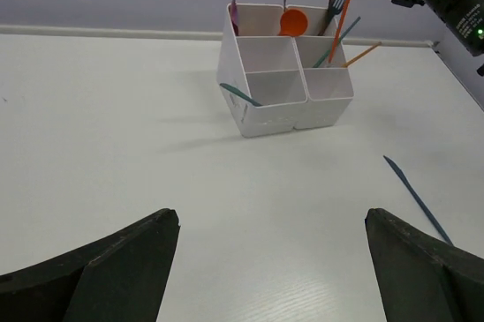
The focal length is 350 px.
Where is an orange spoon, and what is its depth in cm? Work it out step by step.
Pixel: (293, 19)
Edges: (280, 21), (307, 23)
Apparent size = √((307 - 280)² + (23 - 21)²) = 27 px
Actual size ≈ 4.1 cm
Distance from the camera = focal length · actual size / apparent size = 350 · 4.1 / 27 = 53.1 cm
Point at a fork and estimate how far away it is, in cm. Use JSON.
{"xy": [336, 4], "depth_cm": 56.5}
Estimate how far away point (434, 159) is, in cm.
65.4
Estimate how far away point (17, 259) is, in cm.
35.3
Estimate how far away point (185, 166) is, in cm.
47.8
